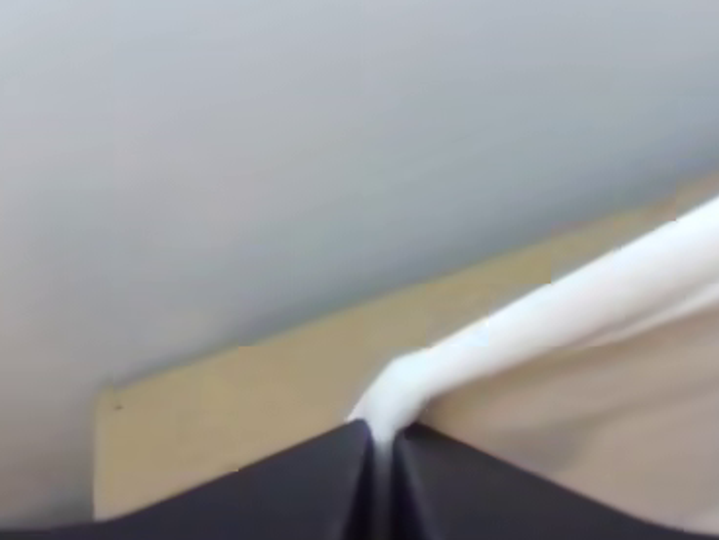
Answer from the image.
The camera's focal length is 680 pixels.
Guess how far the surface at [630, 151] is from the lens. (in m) 0.663
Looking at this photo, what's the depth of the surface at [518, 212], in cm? 67.0
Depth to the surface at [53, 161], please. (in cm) 52.0
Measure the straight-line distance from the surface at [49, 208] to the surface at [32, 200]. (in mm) 18
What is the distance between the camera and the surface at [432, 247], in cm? 66.7
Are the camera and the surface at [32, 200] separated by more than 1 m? no
